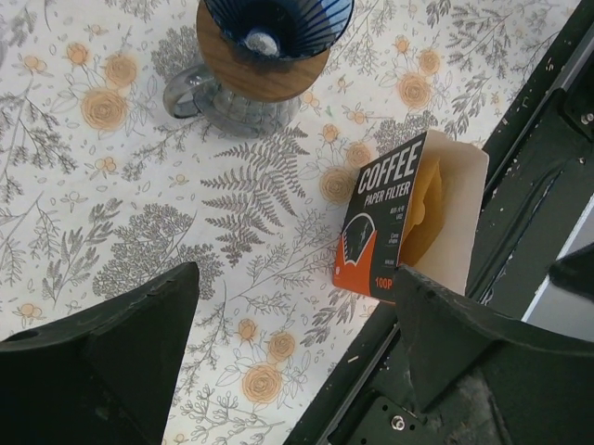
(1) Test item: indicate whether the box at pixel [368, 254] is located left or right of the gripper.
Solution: Right
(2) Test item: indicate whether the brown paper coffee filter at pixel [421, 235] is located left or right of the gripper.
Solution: Right
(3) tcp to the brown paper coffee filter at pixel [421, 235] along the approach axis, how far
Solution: 103 millimetres
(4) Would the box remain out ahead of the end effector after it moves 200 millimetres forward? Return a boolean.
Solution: False
